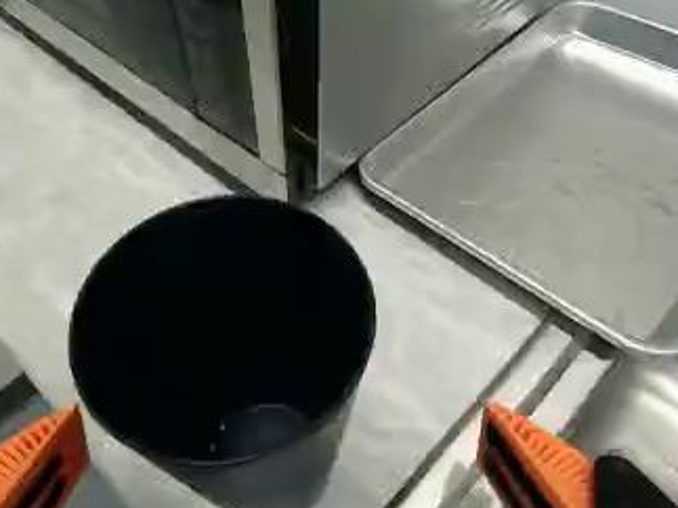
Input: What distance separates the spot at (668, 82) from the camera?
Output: About 19.2 inches.
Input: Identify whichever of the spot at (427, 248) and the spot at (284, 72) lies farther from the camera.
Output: The spot at (427, 248).
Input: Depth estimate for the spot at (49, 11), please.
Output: About 16.8 inches.
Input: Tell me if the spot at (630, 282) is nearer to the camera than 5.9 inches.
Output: No.
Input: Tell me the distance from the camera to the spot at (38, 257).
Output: About 14.1 inches.
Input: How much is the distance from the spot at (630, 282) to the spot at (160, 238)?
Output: About 12.3 inches.
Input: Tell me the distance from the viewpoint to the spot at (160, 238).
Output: About 6.4 inches.
